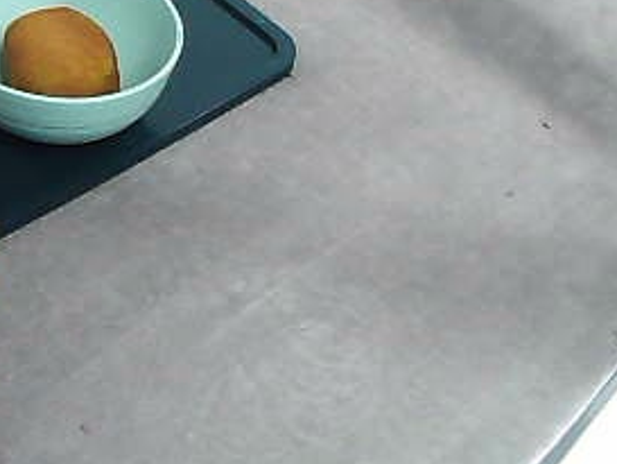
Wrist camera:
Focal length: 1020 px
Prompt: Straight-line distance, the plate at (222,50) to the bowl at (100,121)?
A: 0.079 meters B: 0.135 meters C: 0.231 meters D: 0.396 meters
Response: B

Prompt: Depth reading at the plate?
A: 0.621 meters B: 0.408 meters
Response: A

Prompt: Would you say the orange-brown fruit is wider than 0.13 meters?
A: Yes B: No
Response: B

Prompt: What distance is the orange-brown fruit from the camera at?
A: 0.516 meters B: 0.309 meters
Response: A

